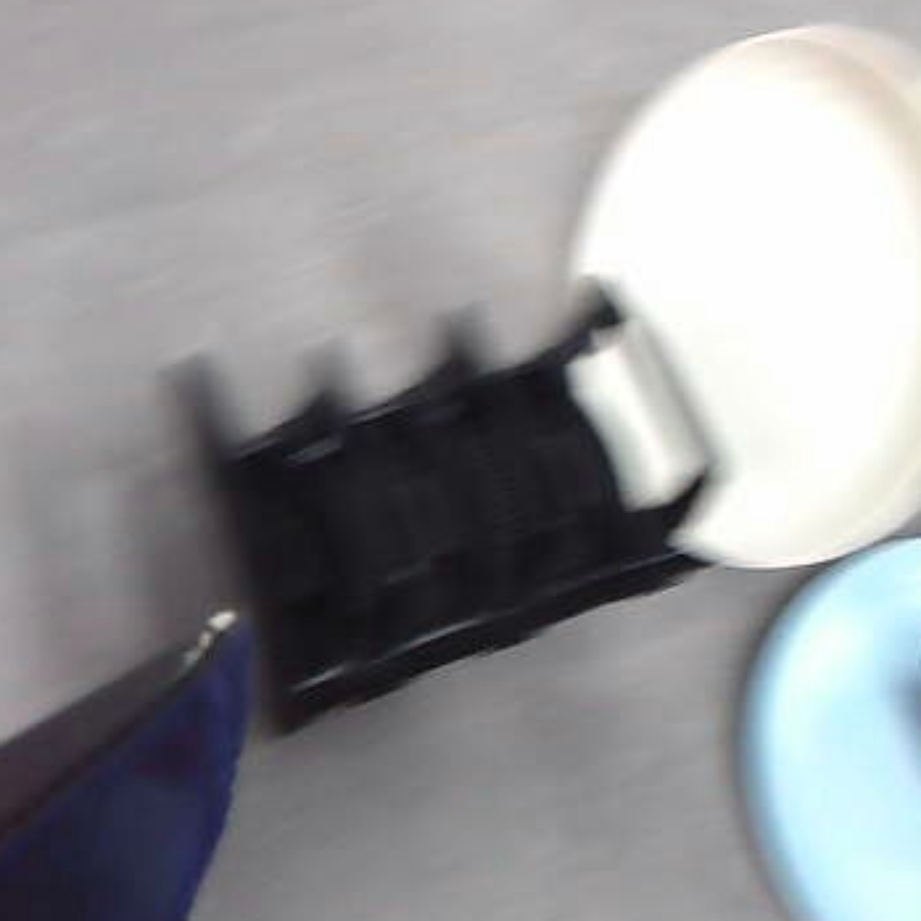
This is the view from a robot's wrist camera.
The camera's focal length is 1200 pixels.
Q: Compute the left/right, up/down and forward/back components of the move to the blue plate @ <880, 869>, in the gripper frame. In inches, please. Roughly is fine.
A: right 4, then down 10, then forward 9
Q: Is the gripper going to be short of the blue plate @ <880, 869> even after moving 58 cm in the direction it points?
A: nope
